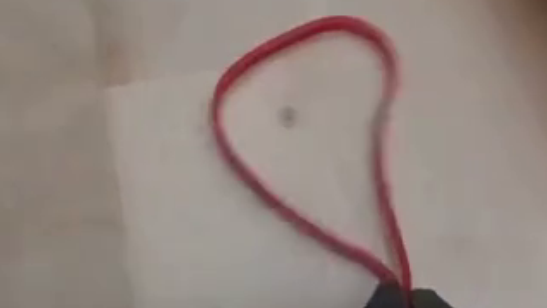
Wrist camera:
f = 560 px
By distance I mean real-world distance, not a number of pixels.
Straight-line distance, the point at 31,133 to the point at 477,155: 8.5 cm.
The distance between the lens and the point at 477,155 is 10.8 cm.
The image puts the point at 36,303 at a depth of 10.0 cm.
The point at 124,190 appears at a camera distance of 10.7 cm.
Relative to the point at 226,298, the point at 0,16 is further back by 2.5 cm.
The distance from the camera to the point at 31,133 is 11.3 cm.
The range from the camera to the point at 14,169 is 11.0 cm.
